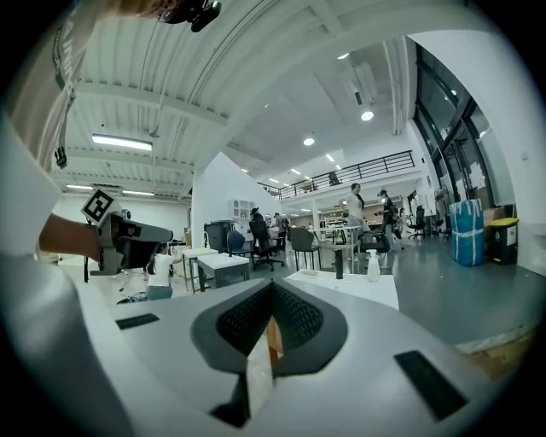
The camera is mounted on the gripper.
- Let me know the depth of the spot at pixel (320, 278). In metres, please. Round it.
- 0.72 m.
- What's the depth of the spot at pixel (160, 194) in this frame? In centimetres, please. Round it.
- 416 cm.
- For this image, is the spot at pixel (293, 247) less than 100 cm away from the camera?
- Nope.
